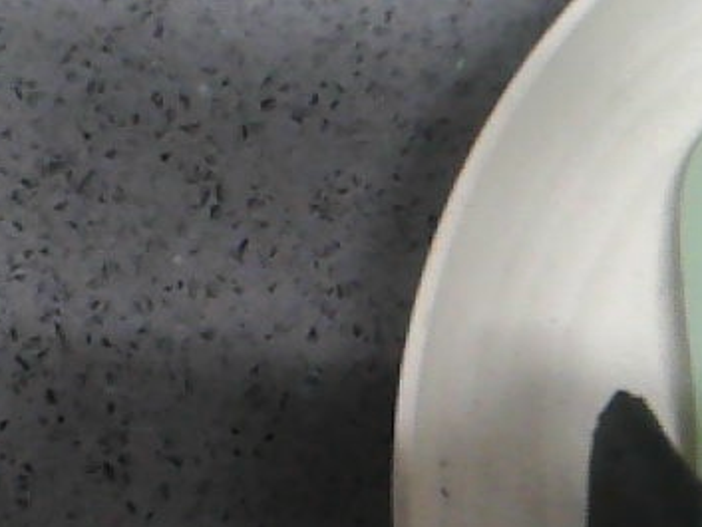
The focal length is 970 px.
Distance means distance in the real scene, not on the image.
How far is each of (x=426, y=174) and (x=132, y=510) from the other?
79 mm

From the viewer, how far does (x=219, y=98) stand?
0.571ft

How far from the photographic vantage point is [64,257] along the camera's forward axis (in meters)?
0.167

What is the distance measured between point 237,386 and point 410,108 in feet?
0.193

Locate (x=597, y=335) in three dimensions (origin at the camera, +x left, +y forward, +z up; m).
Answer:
(-0.043, 0.175, -0.013)

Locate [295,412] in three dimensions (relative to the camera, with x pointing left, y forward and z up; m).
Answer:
(0.010, 0.169, -0.026)

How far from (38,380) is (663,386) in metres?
0.110

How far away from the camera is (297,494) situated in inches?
6.60

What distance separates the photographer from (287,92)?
0.176 m

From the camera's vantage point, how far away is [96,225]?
0.169 meters

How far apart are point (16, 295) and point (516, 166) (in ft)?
0.284

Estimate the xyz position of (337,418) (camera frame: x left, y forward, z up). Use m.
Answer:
(0.002, 0.170, -0.027)

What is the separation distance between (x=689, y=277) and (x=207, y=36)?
0.094m

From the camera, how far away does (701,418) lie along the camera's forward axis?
0.568 feet

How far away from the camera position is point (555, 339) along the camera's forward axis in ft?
0.564

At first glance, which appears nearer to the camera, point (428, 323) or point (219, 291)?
point (428, 323)

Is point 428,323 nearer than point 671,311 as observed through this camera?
Yes

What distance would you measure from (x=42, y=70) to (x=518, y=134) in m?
0.083

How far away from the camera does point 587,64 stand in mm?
156

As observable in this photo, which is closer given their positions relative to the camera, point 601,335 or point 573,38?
point 573,38

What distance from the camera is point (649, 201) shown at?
177 millimetres
